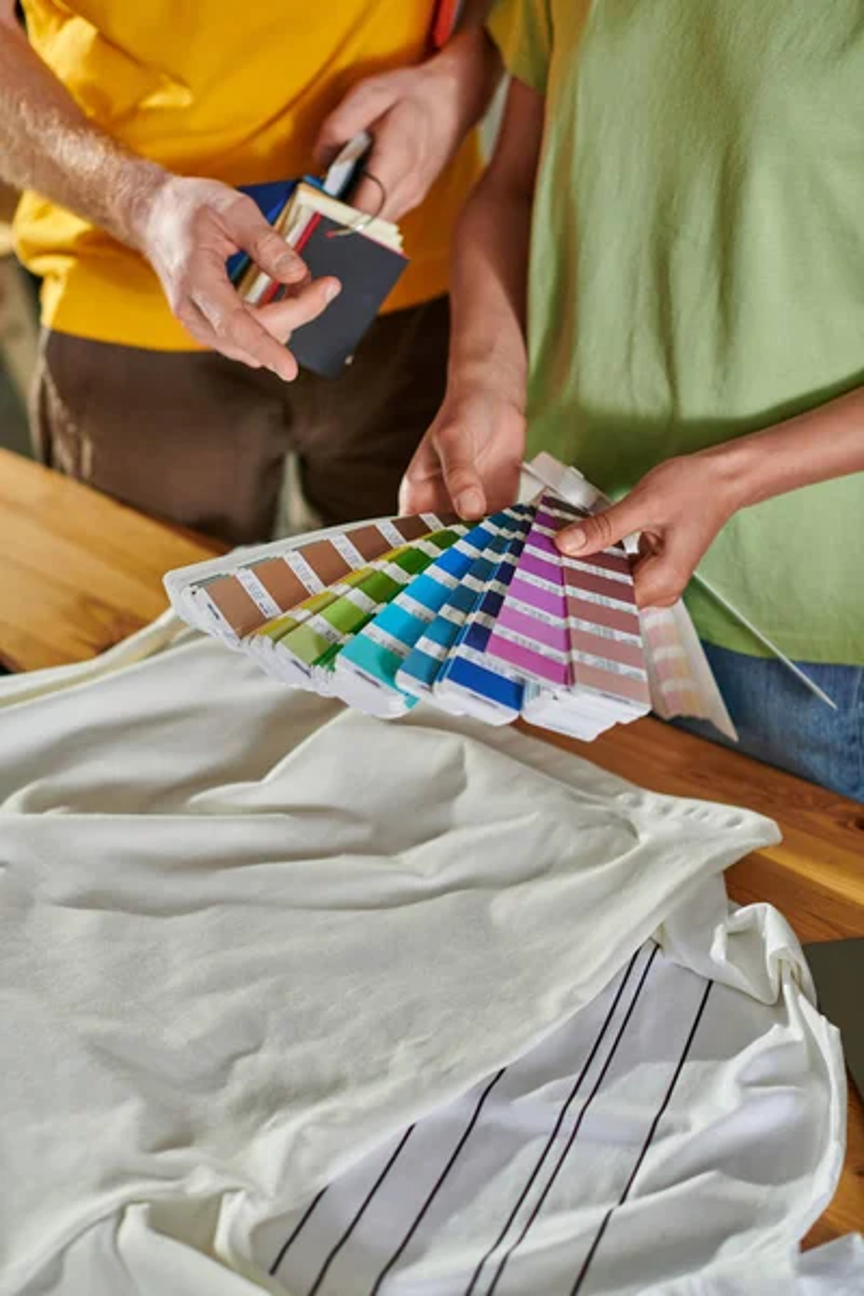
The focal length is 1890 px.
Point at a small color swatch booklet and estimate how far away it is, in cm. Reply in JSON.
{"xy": [459, 621], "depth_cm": 107.8}
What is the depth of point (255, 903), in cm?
113.4
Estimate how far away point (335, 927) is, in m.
1.12
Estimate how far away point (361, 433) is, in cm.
160.8
